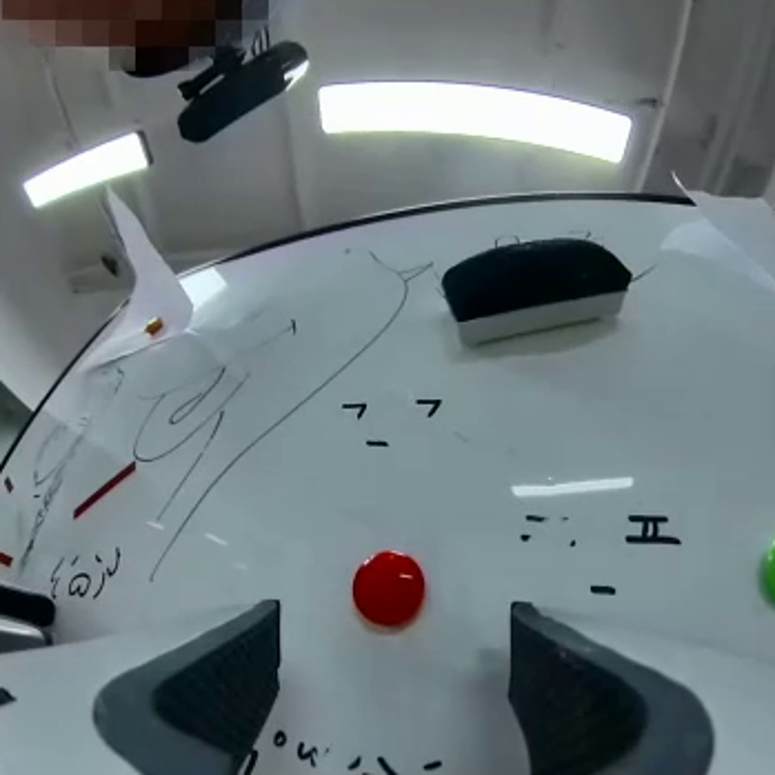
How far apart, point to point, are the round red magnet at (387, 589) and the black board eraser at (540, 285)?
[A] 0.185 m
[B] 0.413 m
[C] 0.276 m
A
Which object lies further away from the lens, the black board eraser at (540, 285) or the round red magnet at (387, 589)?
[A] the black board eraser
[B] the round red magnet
A
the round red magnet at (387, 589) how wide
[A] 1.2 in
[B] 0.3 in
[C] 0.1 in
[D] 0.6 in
A
